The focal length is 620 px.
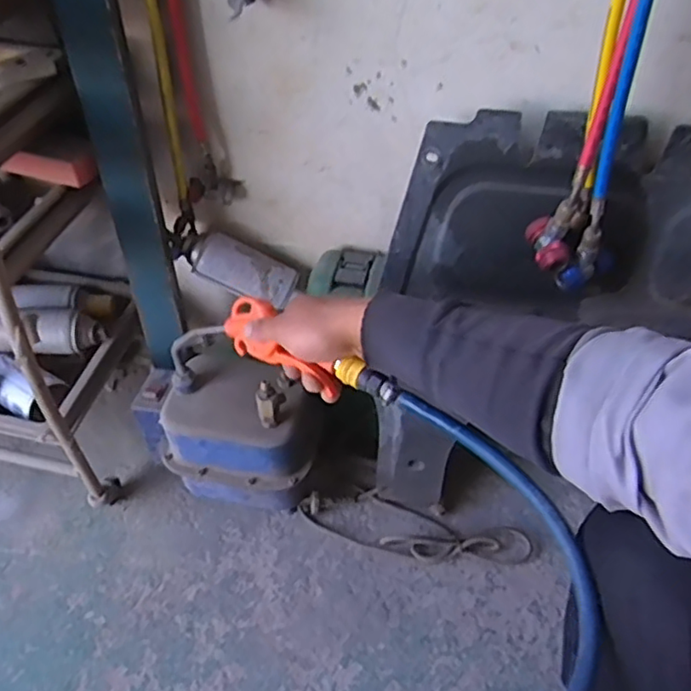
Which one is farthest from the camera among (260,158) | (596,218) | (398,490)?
(398,490)

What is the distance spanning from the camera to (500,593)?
0.787 m

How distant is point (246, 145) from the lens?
0.732 meters

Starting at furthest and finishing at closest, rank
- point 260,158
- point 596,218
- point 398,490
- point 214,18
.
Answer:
point 398,490 > point 260,158 > point 214,18 > point 596,218

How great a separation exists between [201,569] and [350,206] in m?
0.502

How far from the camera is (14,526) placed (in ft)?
2.782

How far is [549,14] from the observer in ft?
1.833

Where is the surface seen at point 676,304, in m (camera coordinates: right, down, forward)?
(0.346, -0.043, 0.648)

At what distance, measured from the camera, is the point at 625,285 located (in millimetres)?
650

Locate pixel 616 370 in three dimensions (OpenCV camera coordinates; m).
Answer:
(0.166, 0.015, 0.379)

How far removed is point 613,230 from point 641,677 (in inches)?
16.36

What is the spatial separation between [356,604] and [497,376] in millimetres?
462

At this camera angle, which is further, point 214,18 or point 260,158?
point 260,158

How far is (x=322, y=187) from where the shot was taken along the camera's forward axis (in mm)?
753

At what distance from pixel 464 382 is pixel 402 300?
93 mm

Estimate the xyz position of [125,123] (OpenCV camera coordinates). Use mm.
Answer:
(-228, -230, 644)

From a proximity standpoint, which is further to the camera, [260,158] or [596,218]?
[260,158]

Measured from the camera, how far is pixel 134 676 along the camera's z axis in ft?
2.359

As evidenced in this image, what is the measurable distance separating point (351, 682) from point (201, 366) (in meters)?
0.411

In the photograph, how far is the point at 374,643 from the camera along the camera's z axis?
0.744 meters

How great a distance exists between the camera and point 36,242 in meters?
0.670

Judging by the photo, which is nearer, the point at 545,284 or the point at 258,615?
the point at 545,284

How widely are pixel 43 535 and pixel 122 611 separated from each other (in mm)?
165
